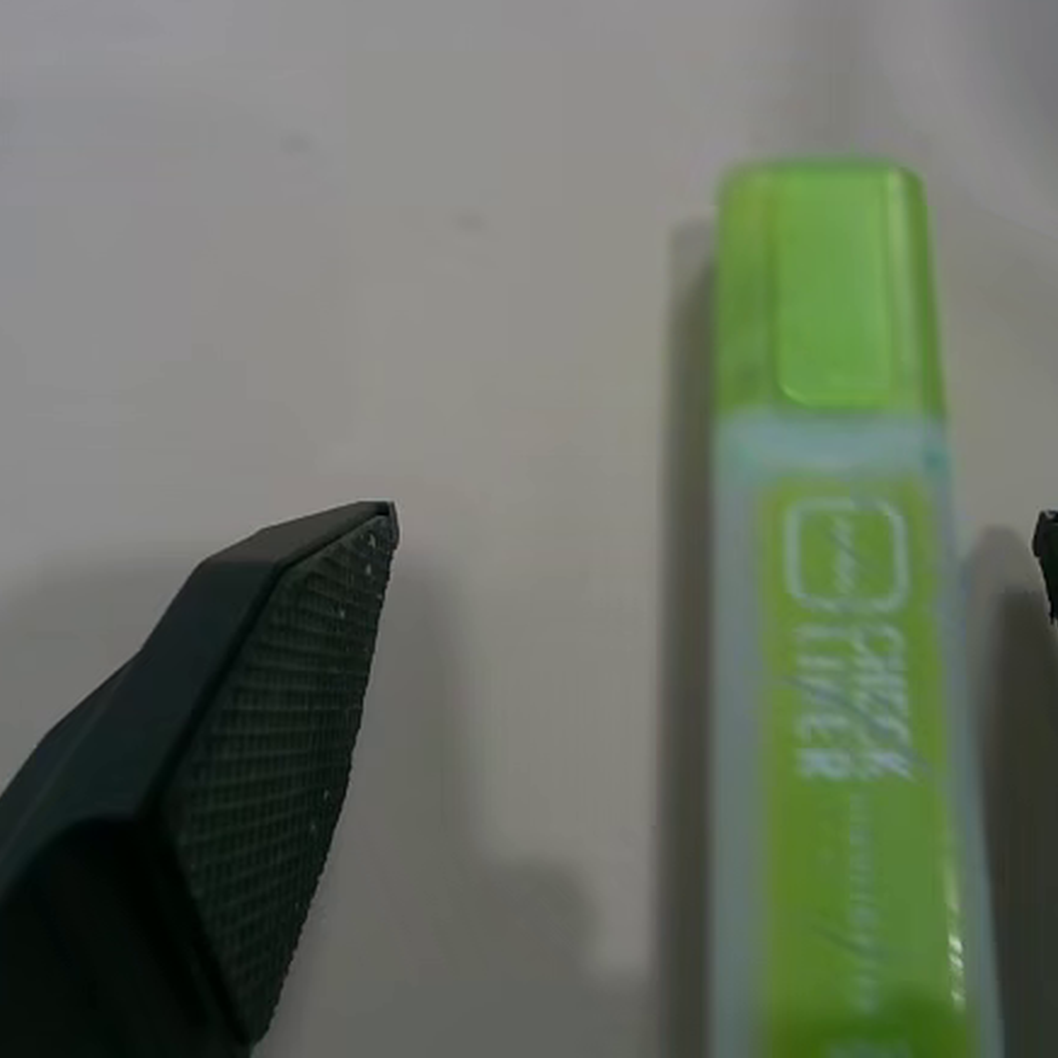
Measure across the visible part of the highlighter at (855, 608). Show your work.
Real span ≈ 2.1 cm
Edge pixels: (713, 608), (959, 608)
Span in the image = 959 - 713 = 246 px
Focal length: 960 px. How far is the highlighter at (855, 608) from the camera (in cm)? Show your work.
Depth = focal length · real span / span in the image = 960 · 2.1 / 246 = 8.2 cm
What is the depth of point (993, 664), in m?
0.101
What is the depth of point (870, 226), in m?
0.094
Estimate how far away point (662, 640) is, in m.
0.104
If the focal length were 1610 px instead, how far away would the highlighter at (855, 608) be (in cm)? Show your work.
Depth = focal length · real span / span in the image = 1610 · 2.1 / 246 = 13.7 cm
